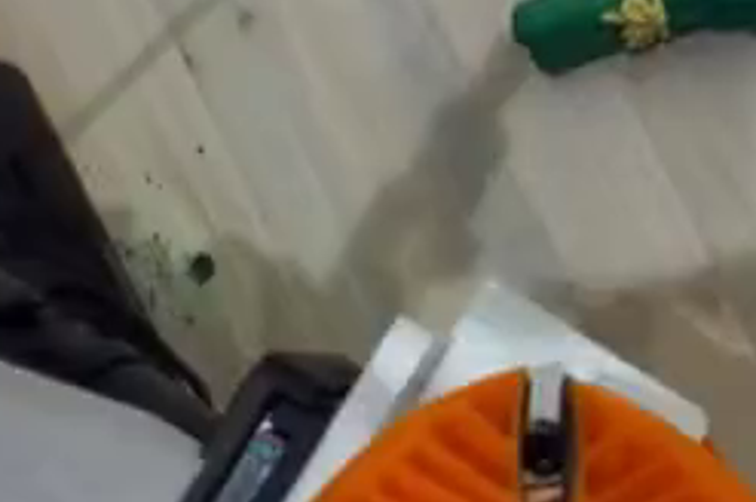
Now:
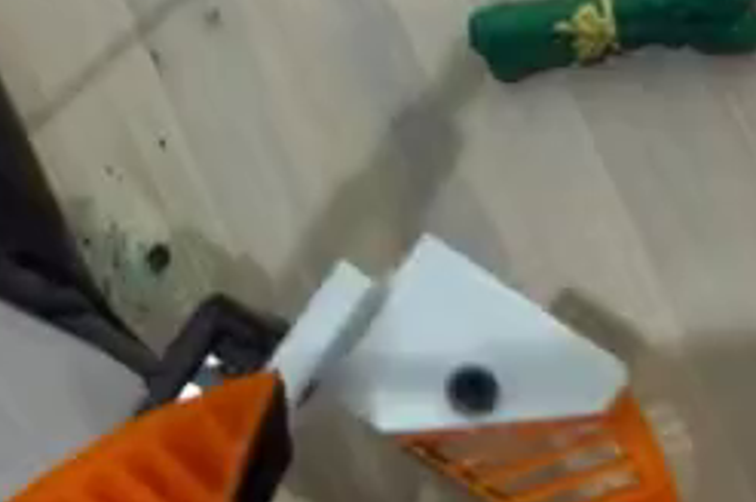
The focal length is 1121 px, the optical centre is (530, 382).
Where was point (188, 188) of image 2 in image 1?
[229, 195]
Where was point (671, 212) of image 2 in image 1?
[728, 205]
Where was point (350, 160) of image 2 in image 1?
[392, 161]
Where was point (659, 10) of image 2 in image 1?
out of view
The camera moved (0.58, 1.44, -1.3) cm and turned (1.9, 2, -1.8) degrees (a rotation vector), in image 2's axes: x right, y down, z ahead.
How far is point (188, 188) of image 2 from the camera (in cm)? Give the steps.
Same point in image 1: (229, 195)
Lens distortion: small
Without the rotation = (229, 195) rotated by (-1.9, -2, 1.8) degrees = (194, 221)
Shift in y = 221 - 188 = 33 px
Pixels from centre = 221 - 382 = -161 px
Depth = (focal length * move down - pixels from centre * move ahead) / shift = (1121 * 1.44 - (-161) * (-1.3)) / 33 = (1614.24 - 209.3) / 33 = 1404.94 / 33 = 42.6 cm
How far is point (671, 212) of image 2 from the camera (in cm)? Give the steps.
Same point in image 1: (728, 205)
Lens distortion: small
Without the rotation = (728, 205) rotated by (-1.9, -2, 1.8) degrees = (692, 249)
Shift in y = 249 - 212 = 37 px
Pixels from centre = 249 - 382 = -133 px
Depth = (focal length * move down - pixels from centre * move ahead) / shift = (1121 * 1.44 - (-133) * (-1.3)) / 37 = (1614.24 - 172.9) / 37 = 1441.34 / 37 = 39.0 cm
